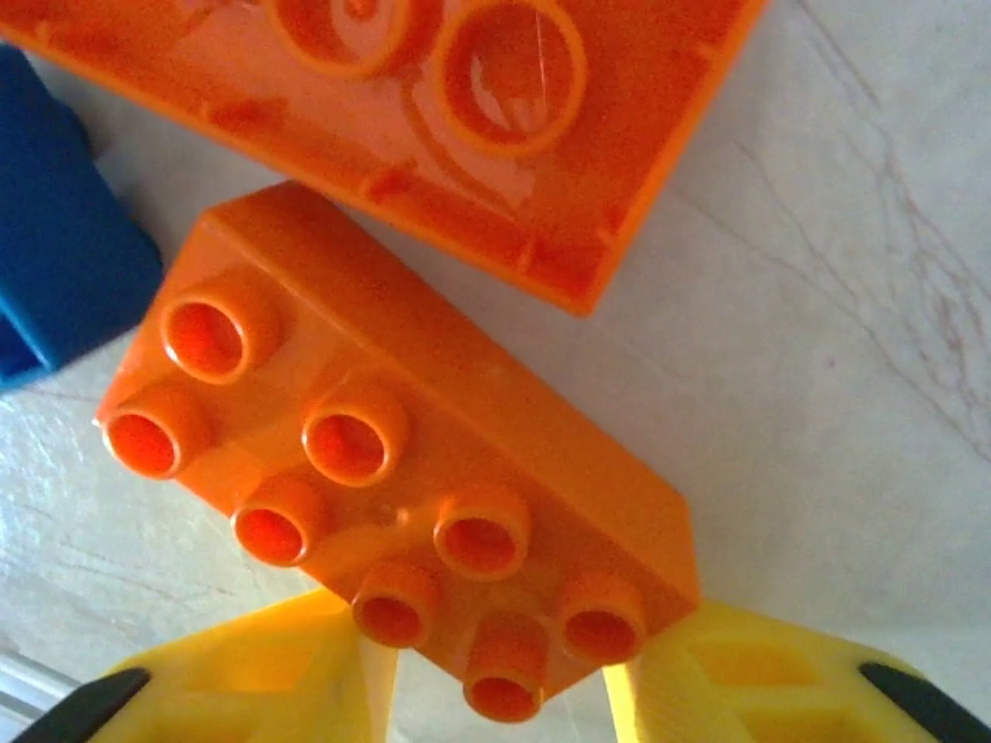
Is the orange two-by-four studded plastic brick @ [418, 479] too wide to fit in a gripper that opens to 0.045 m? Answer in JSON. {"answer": false}
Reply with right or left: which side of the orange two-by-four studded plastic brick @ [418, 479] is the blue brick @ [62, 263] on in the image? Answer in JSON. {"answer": "left"}
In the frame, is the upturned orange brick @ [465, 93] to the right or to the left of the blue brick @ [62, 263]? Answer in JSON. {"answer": "right"}
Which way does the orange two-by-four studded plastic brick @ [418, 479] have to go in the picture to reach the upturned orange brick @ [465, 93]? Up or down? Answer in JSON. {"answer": "up"}
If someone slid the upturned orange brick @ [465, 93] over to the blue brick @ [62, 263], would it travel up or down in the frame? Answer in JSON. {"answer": "down"}
